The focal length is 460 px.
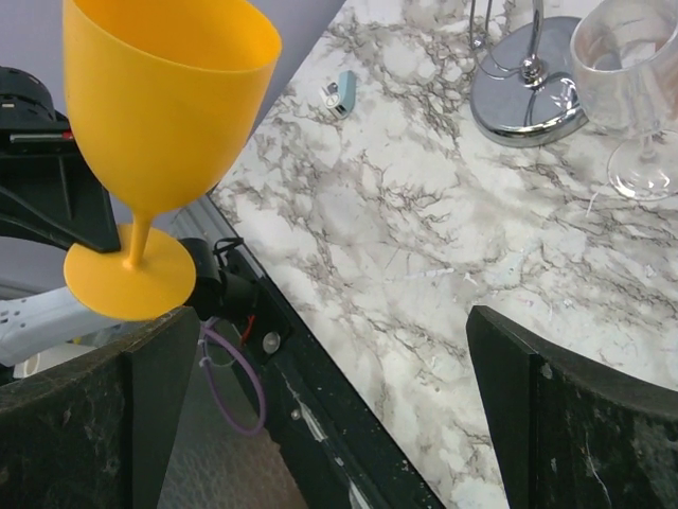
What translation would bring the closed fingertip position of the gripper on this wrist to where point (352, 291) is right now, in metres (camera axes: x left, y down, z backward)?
(-0.018, 0.025, -0.410)

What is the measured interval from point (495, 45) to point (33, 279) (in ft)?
2.577

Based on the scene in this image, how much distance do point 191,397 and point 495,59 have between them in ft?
1.978

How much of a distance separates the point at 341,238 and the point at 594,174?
29.7 cm

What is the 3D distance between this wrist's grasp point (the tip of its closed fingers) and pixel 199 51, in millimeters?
131

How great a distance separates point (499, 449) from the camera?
0.386 ft

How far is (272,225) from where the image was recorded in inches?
27.09

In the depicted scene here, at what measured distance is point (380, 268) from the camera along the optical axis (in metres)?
0.543

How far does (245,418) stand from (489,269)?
365 millimetres

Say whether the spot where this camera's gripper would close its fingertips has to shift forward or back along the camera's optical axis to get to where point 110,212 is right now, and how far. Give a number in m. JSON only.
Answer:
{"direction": "forward", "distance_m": 0.144}

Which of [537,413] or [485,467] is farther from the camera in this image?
[485,467]

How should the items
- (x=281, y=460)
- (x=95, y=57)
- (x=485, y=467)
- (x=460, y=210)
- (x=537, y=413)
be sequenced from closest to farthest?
(x=537, y=413)
(x=95, y=57)
(x=485, y=467)
(x=460, y=210)
(x=281, y=460)

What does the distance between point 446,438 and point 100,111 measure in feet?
1.305

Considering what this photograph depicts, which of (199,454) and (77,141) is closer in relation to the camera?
(77,141)

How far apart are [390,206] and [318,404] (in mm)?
251

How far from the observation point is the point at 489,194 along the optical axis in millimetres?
486

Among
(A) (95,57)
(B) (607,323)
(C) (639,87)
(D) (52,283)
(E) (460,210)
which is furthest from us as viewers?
(D) (52,283)

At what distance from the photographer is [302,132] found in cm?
71.3

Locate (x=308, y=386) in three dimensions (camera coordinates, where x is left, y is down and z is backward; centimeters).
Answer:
(3.6, 15.9, -55.4)

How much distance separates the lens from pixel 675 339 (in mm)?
349

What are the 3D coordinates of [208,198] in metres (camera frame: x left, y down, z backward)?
(0.230, -0.098, -0.815)

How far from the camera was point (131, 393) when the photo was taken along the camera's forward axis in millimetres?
105

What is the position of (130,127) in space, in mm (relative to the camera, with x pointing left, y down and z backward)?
(78, -48, -174)

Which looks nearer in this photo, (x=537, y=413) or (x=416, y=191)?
(x=537, y=413)

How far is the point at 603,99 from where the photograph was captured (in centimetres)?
28.4

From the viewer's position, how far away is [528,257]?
44.1 centimetres

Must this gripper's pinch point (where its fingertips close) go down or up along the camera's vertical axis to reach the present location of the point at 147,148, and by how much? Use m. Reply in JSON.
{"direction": "up", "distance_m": 0.061}
